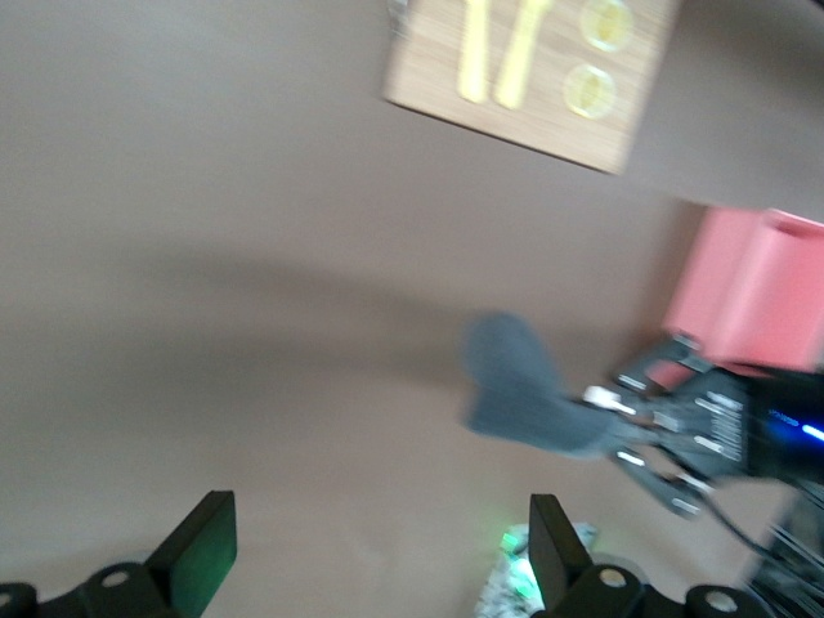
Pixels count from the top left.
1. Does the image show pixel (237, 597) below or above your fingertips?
below
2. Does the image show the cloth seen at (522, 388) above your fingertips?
yes
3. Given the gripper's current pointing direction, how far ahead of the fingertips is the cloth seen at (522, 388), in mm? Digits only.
206
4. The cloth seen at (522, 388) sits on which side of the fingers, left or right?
right
